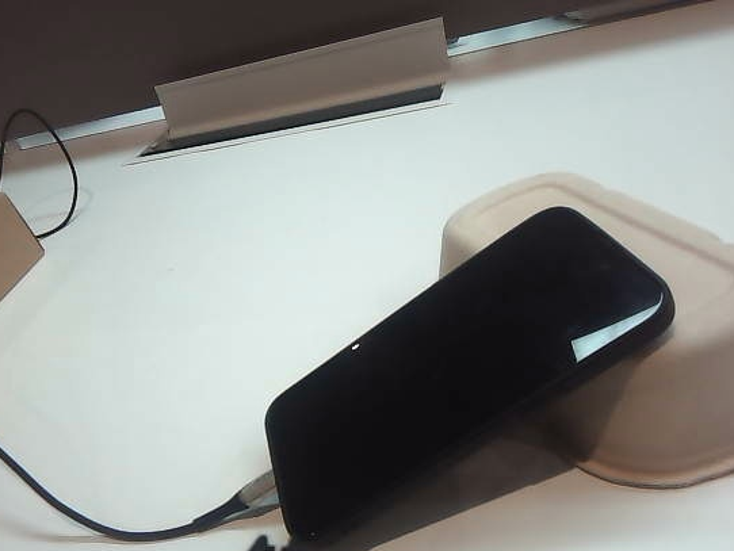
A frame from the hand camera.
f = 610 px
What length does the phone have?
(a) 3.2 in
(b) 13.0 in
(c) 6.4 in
(c)

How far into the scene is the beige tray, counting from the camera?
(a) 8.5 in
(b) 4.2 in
(a)

